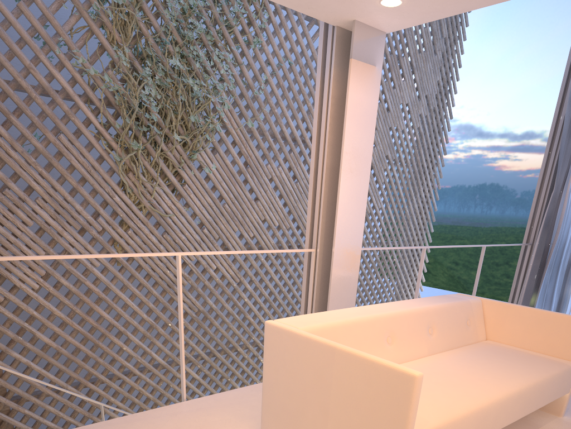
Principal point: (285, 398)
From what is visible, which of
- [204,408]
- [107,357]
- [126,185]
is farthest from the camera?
[107,357]

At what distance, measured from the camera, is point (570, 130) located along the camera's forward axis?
2484 millimetres

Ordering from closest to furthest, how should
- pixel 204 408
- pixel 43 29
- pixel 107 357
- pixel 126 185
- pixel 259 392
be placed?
pixel 204 408 < pixel 259 392 < pixel 43 29 < pixel 126 185 < pixel 107 357

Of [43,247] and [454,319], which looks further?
[43,247]

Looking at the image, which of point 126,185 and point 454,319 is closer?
point 454,319

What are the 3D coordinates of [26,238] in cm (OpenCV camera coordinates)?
(-131, -81, 232)

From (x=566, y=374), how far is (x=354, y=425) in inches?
34.4

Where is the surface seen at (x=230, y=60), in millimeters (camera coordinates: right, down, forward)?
(-335, -2044, 2773)

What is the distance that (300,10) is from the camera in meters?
1.35

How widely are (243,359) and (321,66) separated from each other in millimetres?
2435

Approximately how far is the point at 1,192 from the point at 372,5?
189 centimetres

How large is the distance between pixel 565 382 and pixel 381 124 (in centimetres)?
345

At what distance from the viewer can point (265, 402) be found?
132 centimetres

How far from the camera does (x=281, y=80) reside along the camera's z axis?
3134 mm

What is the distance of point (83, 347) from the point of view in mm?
2716

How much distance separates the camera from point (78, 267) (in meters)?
3.91

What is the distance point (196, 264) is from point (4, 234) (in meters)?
1.21

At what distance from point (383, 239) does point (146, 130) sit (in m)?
2.74

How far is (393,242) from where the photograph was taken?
4776 millimetres

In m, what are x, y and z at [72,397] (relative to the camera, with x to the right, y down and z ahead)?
(-1.31, -0.01, 2.82)

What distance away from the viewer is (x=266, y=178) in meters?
3.31

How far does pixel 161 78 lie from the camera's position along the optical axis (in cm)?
256

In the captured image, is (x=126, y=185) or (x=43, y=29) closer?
(x=43, y=29)
